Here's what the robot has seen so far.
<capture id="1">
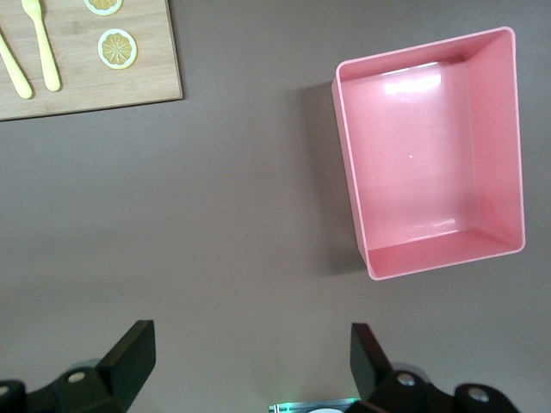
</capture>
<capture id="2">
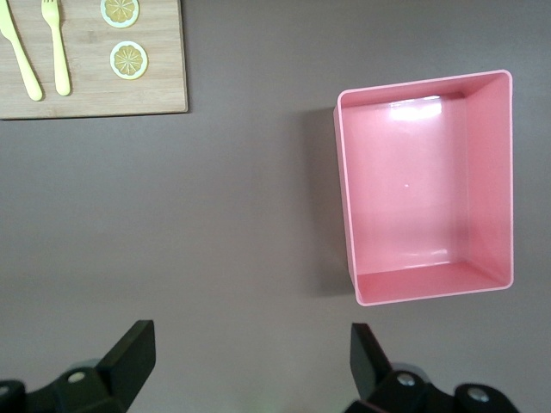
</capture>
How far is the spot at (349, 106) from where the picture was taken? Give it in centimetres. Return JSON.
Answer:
{"answer_cm": 55.3}
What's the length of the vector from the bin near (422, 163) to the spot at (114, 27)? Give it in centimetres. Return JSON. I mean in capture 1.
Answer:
{"answer_cm": 54.8}
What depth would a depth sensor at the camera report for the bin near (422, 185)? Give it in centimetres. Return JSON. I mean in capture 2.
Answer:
{"answer_cm": 58.0}
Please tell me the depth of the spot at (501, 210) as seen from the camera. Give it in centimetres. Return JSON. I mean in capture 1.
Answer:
{"answer_cm": 53.4}
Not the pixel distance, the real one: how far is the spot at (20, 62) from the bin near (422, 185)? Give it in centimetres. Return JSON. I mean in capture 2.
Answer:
{"answer_cm": 69.4}
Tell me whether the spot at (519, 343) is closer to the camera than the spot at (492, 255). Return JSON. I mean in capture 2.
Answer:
{"answer": false}
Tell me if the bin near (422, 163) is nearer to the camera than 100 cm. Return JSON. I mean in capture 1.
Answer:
{"answer": true}
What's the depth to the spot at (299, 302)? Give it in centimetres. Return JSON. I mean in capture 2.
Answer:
{"answer_cm": 61.6}
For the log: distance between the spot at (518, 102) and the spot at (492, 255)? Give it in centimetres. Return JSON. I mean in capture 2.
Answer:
{"answer_cm": 26.2}
